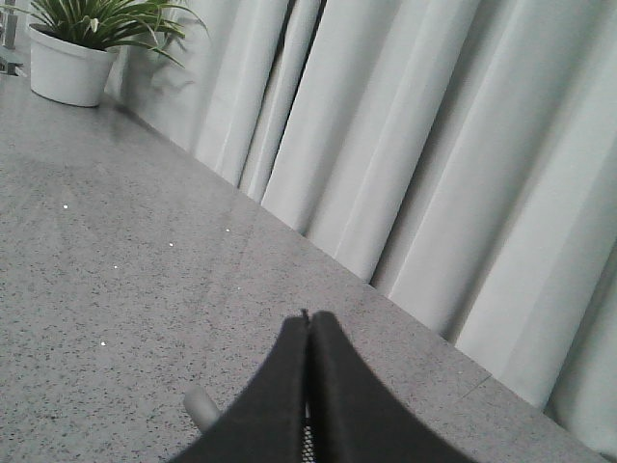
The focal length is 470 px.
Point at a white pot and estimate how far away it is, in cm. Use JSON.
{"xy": [67, 63], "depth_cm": 96.8}
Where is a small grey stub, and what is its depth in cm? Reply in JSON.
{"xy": [201, 410], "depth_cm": 20.7}
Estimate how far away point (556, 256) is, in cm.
55.7
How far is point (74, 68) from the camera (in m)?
0.977
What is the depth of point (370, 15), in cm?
73.4
